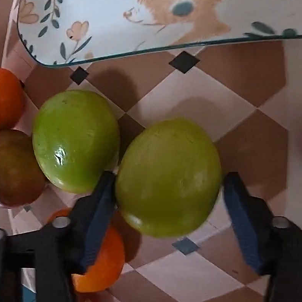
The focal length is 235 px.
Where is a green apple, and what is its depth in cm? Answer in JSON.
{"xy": [169, 177], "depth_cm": 9.5}
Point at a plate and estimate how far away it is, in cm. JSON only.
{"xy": [266, 9], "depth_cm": 11.5}
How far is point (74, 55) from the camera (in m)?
0.142
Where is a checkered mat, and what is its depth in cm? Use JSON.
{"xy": [251, 132], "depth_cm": 12.9}
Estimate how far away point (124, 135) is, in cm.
15.5
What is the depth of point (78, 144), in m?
0.114
